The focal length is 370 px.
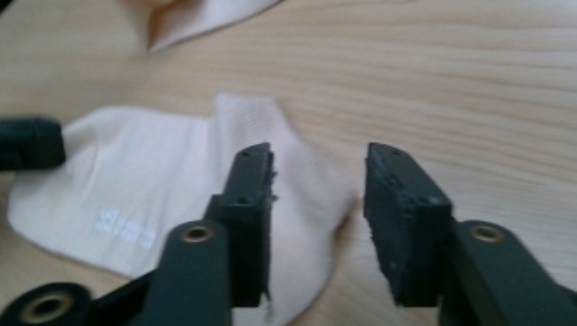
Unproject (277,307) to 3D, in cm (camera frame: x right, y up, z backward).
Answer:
(-0.4, -4.9, -12.7)

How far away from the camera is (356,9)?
188 mm

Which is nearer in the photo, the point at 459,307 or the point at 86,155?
the point at 459,307

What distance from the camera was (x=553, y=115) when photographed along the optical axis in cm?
12.3

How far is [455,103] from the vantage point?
14.0 cm

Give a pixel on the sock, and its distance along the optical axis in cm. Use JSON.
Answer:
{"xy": [184, 181], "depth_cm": 17.0}

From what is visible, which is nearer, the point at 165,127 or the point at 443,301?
the point at 443,301

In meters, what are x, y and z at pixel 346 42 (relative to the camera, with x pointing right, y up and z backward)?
(0.028, 0.059, -0.179)

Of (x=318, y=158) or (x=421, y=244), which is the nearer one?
(x=421, y=244)

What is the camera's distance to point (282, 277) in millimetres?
130

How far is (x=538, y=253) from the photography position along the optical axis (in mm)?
106

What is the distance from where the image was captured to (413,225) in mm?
72

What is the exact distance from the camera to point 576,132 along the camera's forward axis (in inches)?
4.63

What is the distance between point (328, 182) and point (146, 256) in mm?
83

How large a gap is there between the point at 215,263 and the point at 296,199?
8.0 centimetres

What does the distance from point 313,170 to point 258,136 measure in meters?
0.03

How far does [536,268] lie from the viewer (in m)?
0.06

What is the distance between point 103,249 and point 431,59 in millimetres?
168
